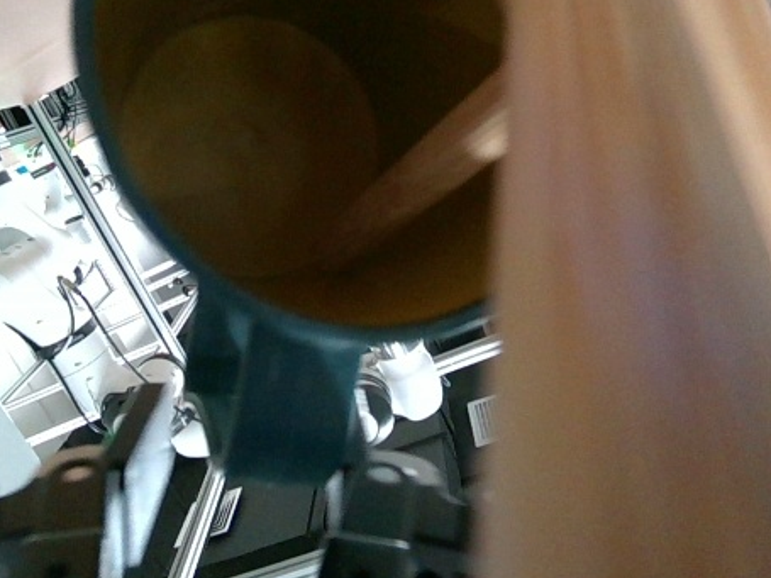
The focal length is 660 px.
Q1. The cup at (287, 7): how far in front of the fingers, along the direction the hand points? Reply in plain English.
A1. In the gripper's forward direction, the gap from the tips to the cup at (287, 7) measures 0.8 cm.

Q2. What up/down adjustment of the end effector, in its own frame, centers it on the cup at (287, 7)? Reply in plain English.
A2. The up/down move of the end effector in its own frame that lines it up with the cup at (287, 7) is 10.9 cm up.

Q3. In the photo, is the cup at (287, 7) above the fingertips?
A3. Yes.

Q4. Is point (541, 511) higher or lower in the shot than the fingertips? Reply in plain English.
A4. Point (541, 511) is lower in the shot.

